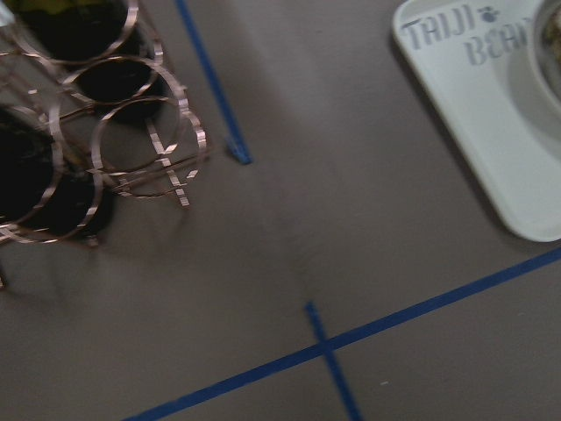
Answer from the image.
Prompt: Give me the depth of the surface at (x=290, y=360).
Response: ~0.342 m

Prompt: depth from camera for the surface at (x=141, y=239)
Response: ~0.365 m

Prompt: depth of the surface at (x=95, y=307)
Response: ~0.352 m

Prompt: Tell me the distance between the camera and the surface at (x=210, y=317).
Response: ~0.350 m

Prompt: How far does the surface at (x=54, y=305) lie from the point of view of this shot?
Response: ~0.352 m

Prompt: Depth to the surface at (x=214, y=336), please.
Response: ~0.347 m

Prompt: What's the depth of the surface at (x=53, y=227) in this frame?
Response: ~0.309 m

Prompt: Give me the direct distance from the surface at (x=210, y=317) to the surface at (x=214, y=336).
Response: ~0.016 m

